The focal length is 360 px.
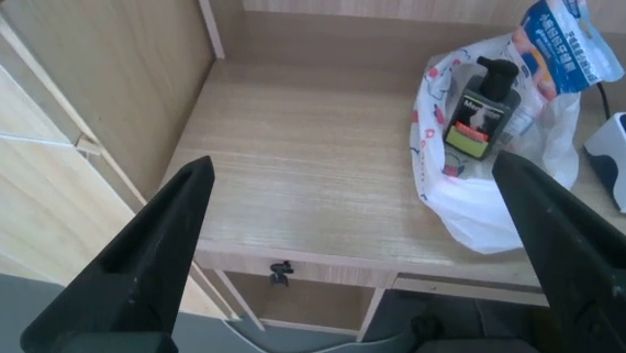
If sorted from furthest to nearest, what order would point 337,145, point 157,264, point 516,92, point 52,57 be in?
point 337,145 → point 516,92 → point 52,57 → point 157,264

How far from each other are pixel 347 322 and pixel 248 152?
0.623 meters

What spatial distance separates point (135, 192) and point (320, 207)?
0.236m

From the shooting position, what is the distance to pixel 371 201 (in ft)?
1.457

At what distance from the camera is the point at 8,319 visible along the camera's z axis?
1.105 m

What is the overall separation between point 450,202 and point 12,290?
55.19 inches

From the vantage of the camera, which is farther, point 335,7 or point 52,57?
point 335,7

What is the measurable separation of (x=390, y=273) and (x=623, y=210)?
0.289m

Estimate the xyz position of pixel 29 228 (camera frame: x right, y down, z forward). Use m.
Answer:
(-0.472, 0.086, 0.598)

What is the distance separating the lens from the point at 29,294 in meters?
1.151

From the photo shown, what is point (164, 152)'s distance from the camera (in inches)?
19.77

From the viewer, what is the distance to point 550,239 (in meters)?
0.096

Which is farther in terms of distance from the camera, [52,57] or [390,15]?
[390,15]

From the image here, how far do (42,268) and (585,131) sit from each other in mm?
1092

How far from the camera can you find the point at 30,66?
299mm

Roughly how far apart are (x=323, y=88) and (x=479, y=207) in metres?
0.303

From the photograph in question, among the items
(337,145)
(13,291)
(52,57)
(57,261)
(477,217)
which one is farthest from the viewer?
(13,291)

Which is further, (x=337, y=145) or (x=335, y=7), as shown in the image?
(x=335, y=7)

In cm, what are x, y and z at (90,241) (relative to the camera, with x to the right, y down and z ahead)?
(-36.6, 10.7, 59.4)

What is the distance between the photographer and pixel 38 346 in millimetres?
66

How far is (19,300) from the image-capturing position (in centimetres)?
114.0

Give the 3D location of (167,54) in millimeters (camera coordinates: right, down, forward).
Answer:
(-192, -161, 479)

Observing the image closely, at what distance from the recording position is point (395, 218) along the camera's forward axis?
0.431 meters
